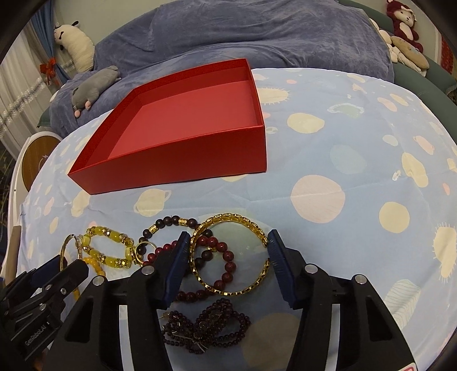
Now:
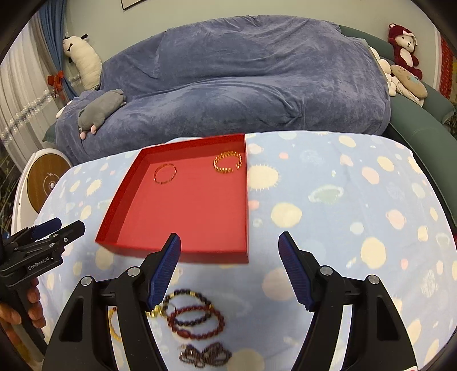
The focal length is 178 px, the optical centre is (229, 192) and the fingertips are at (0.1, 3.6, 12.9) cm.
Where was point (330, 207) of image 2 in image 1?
[354, 120]
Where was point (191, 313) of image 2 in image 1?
[180, 253]
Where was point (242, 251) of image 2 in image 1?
[257, 128]
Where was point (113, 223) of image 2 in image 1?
[97, 151]
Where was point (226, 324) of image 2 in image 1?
[237, 268]
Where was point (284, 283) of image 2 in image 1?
[321, 196]
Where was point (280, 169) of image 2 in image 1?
[289, 89]
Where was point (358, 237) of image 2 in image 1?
[395, 148]
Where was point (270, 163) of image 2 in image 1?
[278, 86]
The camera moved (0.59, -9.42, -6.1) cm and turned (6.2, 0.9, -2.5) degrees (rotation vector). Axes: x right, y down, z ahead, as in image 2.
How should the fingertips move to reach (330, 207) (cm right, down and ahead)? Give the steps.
Same point in image 1: (354, 120)
Lens distortion: too large to triangulate
Estimated depth: about 25.2 cm
Right of the camera: about 16.3 cm
Down from the camera: about 2.5 cm
Offset = (right, down, depth) - fingertips = (16.3, 2.5, 25.2) - (0.1, 3.6, 12.9) = (16.2, -1.1, 12.3) cm
Would closing now pinch that exact spot? no
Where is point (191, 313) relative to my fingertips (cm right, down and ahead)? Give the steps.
Same point in image 1: (180, 253)
Lens distortion: too large to triangulate
Estimated depth: about 18.4 cm
Right of the camera: about -4.9 cm
Down from the camera: about 15.5 cm
Offset = (right, down, depth) - fingertips = (-4.9, 15.5, 18.4) - (0.1, 3.6, 12.9) = (-5.0, 11.9, 5.5) cm
Would closing now pinch that exact spot? no
